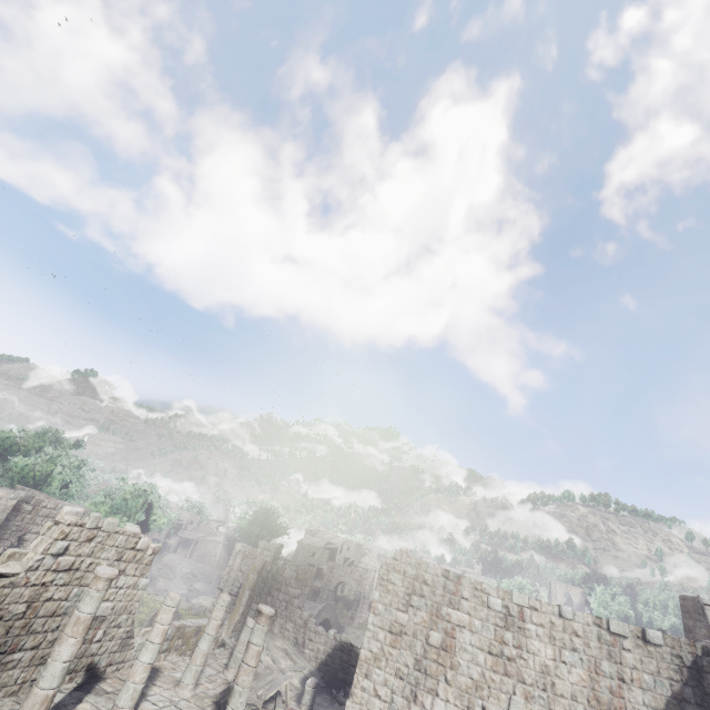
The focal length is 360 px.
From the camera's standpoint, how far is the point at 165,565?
2387 inches

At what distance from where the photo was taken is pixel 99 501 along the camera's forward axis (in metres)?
28.9

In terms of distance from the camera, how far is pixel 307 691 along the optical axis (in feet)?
51.6

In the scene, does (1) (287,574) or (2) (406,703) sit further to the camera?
(1) (287,574)

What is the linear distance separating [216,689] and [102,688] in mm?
4819

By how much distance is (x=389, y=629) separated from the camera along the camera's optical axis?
41.2 feet

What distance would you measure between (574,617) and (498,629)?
256 centimetres

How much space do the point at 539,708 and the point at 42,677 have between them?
13.9m

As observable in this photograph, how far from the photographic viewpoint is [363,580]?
5662 cm

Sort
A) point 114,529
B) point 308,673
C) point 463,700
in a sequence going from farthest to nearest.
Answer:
point 308,673 → point 114,529 → point 463,700

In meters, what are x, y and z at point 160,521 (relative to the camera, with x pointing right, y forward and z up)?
(-17.22, 31.39, -14.76)

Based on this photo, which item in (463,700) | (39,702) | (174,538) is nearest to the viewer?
(39,702)

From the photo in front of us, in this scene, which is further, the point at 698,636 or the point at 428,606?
the point at 698,636

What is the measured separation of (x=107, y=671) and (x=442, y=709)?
39.9 ft

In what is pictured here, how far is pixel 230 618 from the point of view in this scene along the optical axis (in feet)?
68.9

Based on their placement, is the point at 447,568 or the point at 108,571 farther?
the point at 447,568

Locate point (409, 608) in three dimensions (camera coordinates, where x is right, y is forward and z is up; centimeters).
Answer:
(202, 1304, -931)

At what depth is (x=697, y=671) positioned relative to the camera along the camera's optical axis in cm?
1085

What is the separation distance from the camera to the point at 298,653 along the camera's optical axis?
20.5 metres

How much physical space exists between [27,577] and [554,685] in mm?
16331

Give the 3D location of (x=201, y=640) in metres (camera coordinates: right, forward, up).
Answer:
(-6.23, 14.40, -11.59)

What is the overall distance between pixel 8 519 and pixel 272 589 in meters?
15.6

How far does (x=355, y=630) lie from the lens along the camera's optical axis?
4991cm
